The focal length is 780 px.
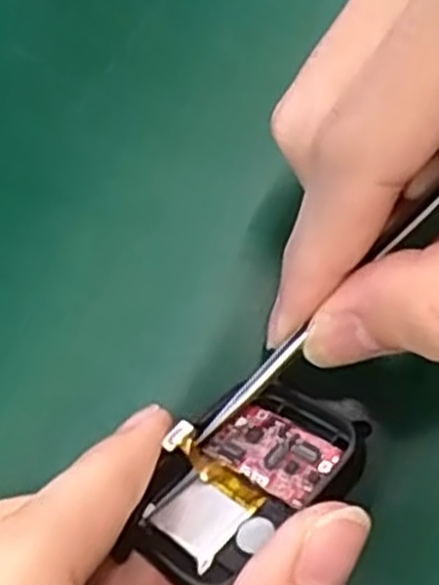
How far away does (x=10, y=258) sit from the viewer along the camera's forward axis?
19.7 centimetres

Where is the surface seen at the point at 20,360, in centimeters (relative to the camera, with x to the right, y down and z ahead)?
(-4.5, 1.5, 18.8)

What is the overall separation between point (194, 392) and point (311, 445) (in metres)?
0.032

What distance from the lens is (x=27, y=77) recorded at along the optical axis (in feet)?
0.695

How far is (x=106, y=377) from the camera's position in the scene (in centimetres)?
18.5

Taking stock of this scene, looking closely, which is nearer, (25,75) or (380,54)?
(380,54)

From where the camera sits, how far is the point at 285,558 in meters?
0.137

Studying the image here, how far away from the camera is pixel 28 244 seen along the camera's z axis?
19.8cm

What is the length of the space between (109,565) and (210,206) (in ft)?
0.272

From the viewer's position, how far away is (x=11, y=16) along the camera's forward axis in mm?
219

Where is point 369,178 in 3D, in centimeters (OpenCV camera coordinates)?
(2.8, -2.1, 14.1)

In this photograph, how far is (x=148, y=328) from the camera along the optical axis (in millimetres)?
189

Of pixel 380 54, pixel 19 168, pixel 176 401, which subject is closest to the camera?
pixel 380 54

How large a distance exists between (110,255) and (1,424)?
0.146ft

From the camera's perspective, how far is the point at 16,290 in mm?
194

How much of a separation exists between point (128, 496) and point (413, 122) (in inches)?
3.36

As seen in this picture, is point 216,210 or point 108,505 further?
point 216,210

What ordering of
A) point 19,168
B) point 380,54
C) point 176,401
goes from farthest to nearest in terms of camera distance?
point 19,168 → point 176,401 → point 380,54

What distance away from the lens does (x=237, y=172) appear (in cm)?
20.0

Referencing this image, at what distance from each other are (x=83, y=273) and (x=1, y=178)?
0.034 m

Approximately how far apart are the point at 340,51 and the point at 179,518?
0.097 meters

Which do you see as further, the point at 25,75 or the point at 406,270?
the point at 25,75

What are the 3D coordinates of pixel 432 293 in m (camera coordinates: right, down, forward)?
(0.040, 0.000, 0.143)
